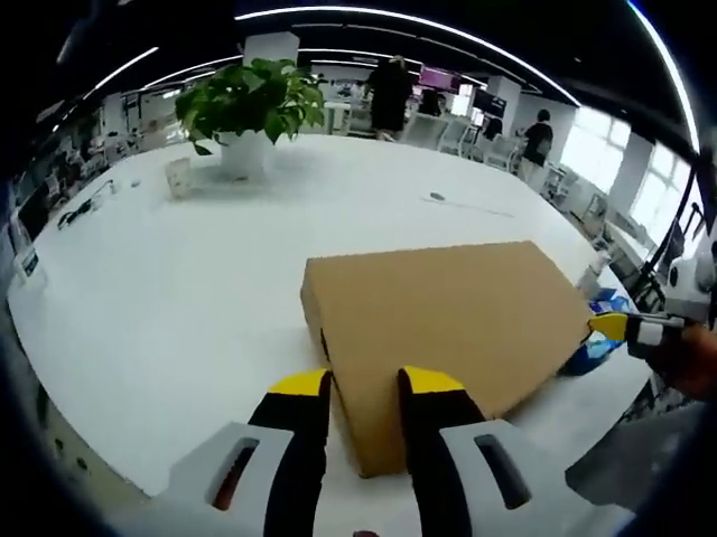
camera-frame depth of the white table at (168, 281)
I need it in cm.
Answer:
About 24.0 cm
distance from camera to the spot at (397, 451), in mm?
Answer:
About 89 mm
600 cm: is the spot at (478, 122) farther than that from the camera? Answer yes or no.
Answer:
No
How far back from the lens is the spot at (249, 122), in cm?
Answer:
About 37.3 cm
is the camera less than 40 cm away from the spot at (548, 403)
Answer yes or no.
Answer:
Yes
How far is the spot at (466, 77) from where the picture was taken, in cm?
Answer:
About 467.2 cm
